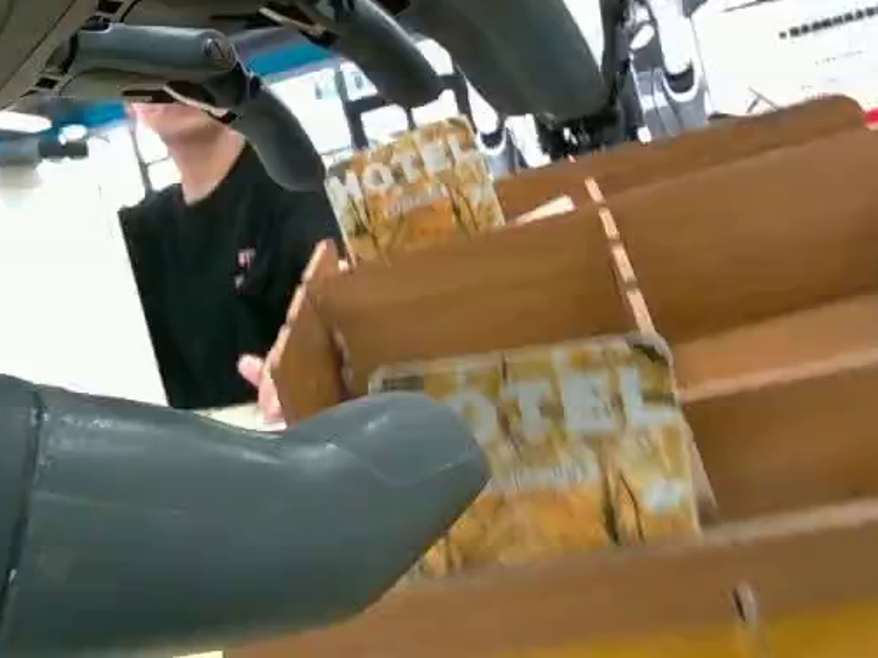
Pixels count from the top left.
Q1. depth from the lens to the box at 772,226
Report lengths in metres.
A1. Looks like 0.251 m.

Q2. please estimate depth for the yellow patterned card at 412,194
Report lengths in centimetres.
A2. About 26.1 cm.

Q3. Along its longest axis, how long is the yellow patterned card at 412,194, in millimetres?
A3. Maybe 54 mm.

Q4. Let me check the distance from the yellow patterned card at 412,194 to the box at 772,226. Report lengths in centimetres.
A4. I get 12.0 cm.

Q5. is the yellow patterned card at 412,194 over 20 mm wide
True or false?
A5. True.

